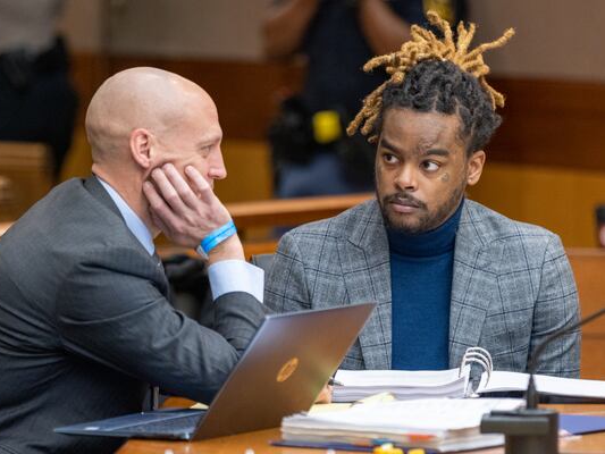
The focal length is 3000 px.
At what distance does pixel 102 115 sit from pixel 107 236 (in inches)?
14.8

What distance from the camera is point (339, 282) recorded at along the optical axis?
6348 millimetres

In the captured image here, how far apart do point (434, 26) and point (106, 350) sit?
1.82 m

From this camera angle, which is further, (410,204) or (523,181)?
(523,181)

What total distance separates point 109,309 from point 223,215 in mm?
595

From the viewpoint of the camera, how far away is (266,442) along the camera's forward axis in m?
5.05

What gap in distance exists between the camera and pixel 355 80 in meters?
11.5

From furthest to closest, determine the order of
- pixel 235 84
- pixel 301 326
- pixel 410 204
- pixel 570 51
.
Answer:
pixel 235 84
pixel 570 51
pixel 410 204
pixel 301 326

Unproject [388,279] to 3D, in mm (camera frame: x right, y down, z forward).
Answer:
(182, 111, 6333)

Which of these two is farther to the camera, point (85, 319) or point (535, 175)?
point (535, 175)

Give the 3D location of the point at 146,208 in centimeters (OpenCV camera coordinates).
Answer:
(-30, -4, 573)

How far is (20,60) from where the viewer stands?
1356 cm

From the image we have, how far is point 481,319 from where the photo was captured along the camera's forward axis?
621cm

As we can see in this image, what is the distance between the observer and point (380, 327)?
6.20 metres

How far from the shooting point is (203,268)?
866cm

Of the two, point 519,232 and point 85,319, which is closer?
point 85,319

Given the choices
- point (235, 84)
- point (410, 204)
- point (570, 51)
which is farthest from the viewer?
point (235, 84)

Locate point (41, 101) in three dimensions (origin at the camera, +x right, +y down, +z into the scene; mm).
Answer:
(-1209, -581, 13900)

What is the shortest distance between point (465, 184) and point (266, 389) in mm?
1403

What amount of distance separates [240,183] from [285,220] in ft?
26.2

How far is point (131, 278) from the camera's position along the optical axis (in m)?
5.34

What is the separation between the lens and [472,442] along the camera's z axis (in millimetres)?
4857

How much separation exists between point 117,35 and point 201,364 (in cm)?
1430
